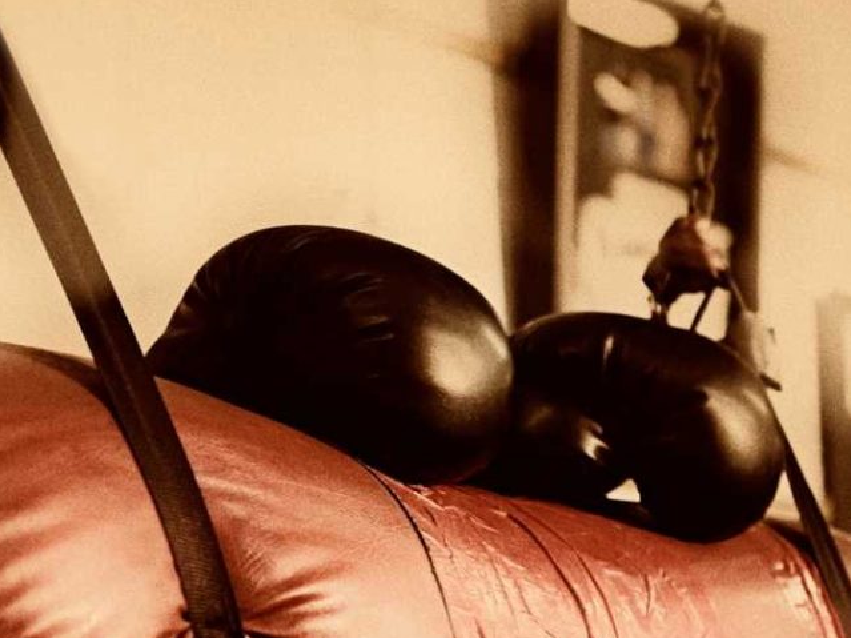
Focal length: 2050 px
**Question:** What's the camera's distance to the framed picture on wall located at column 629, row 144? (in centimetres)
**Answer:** 212.3 cm

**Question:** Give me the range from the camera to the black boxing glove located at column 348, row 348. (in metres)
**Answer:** 1.288 m

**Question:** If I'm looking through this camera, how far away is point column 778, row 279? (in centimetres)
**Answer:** 231.6 cm

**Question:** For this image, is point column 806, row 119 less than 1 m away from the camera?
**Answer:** no

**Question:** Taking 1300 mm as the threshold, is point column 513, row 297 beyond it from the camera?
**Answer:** yes

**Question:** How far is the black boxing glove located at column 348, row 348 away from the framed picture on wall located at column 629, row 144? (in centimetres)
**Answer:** 95.0 cm

